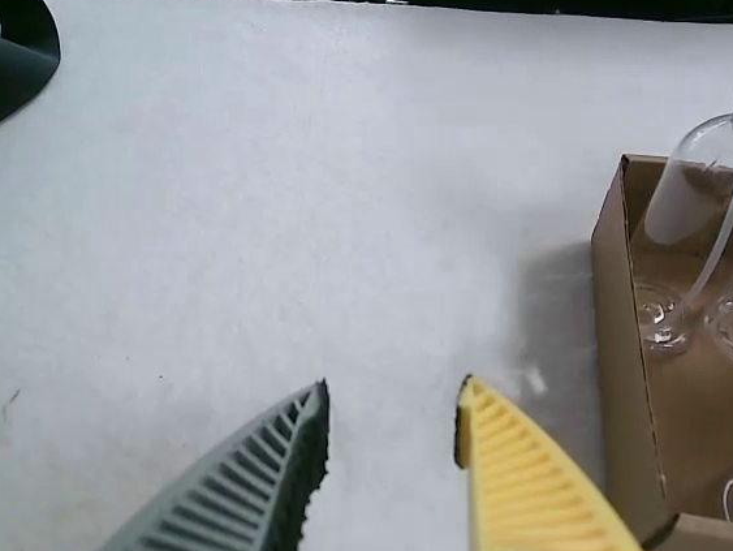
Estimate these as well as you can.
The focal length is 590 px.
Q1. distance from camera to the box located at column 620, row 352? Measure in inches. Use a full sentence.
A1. The distance from the camera to the box located at column 620, row 352 is 8.1 in.

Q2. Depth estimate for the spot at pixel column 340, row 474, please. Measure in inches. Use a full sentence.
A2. Along the camera's viewing axis, the spot at pixel column 340, row 474 is 8.3 in out.

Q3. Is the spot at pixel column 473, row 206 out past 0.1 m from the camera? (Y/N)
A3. Y

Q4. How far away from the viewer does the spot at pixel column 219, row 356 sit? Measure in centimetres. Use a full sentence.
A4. Looking through the camera, the spot at pixel column 219, row 356 is about 24.5 cm away.

